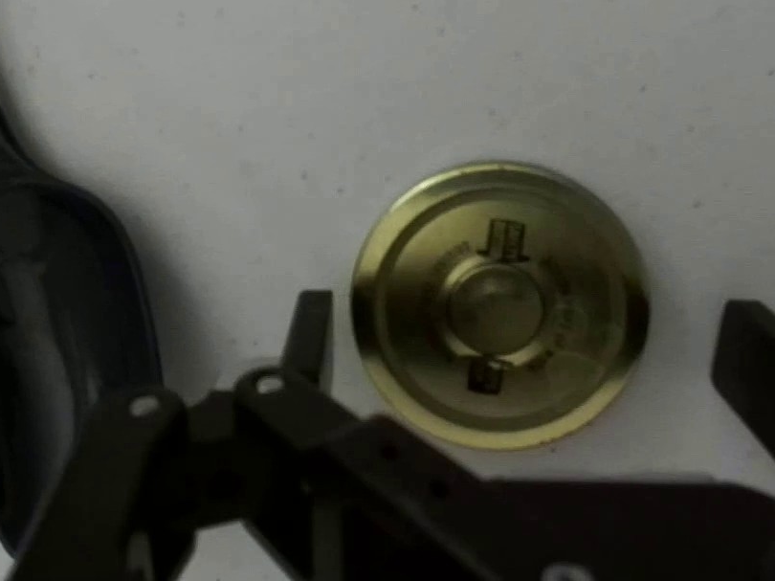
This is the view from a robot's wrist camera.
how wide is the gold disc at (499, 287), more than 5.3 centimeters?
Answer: Yes
